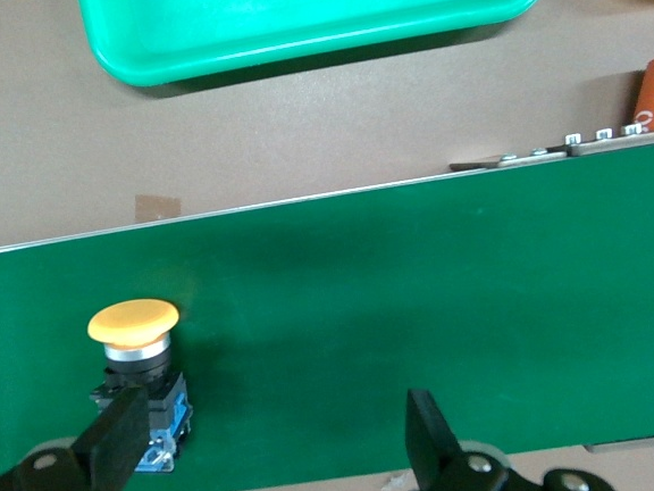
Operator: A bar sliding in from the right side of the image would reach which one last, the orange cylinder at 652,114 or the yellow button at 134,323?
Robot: the yellow button
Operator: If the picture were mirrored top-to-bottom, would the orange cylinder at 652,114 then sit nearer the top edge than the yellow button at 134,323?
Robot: no
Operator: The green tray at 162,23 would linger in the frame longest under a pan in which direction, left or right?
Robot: left
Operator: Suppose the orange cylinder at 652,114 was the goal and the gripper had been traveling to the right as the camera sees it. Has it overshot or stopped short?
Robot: stopped short
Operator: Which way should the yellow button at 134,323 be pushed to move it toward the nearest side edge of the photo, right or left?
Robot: left
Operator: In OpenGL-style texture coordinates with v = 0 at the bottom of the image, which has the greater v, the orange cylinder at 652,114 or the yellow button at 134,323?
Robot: the orange cylinder
